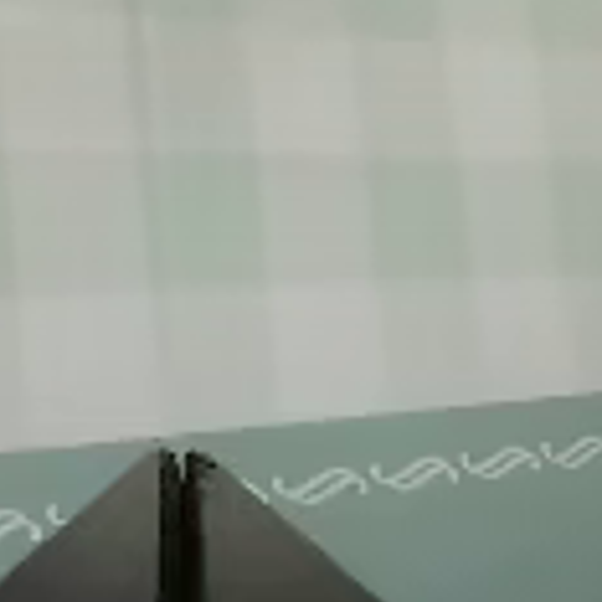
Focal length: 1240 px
the spot at x=275, y=450 depth (from camera) (m): 0.352
the spot at x=38, y=141 ↔ the spot at x=352, y=84 distance (m): 0.107
farther object (the spot at x=28, y=342 | the spot at x=352, y=84): spot at x=352, y=84
the spot at x=38, y=141 z-depth (m): 0.327
the spot at x=306, y=347 camera depth (m): 0.363
est. distance the spot at x=28, y=342 to the spot at x=280, y=337 (m): 0.077
